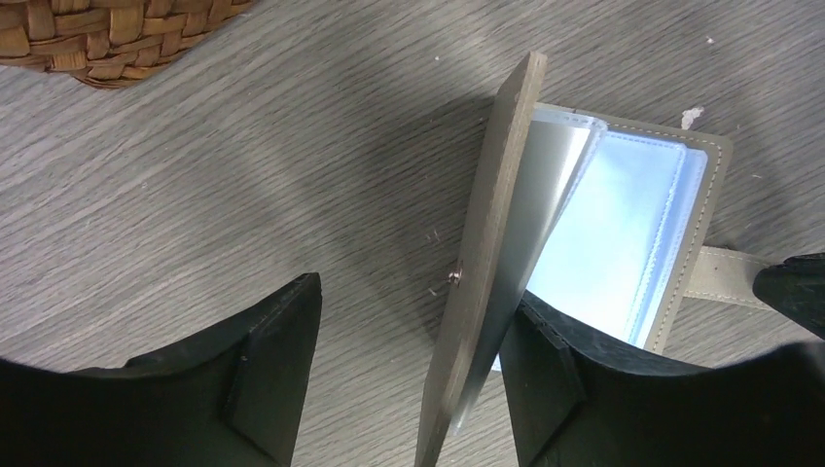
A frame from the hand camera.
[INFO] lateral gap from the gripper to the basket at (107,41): left by 7 centimeters
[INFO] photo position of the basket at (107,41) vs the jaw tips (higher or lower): higher
